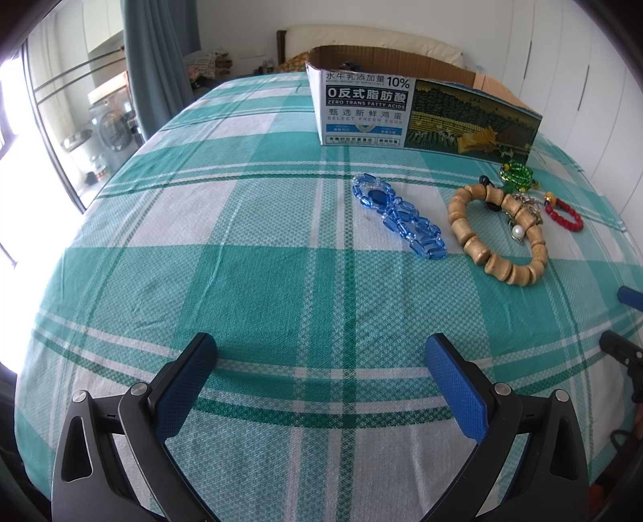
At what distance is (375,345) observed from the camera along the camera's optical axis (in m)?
0.110

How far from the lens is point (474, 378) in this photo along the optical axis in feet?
0.226

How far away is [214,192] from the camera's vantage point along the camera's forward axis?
0.184m

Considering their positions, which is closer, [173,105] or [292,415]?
[292,415]

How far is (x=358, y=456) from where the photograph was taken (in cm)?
8.0

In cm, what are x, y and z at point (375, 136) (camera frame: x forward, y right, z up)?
(21.7, 5.5, 12.8)

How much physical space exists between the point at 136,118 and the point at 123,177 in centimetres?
161.1

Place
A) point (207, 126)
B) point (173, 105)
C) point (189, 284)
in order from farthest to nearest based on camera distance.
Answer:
point (173, 105) > point (207, 126) > point (189, 284)

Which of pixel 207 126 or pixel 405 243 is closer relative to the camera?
pixel 405 243

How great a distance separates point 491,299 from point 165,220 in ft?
0.772

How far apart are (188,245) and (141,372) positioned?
8.7cm

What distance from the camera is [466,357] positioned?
0.340 ft

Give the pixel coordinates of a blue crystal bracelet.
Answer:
(398, 217)

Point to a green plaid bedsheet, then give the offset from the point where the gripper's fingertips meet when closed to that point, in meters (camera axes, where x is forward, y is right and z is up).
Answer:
(260, 281), offset (0.002, -0.031, 0.026)

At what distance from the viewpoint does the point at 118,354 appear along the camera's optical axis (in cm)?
10.2

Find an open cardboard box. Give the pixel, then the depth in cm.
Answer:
(425, 116), 19.4 cm

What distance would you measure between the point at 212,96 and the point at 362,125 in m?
0.417

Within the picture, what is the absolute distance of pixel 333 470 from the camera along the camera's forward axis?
76 millimetres

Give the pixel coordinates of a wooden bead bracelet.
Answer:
(498, 236)

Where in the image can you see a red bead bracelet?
(565,213)

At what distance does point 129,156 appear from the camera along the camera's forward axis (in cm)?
141.6

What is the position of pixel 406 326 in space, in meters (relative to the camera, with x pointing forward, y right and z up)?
(0.116, 0.044, -0.030)
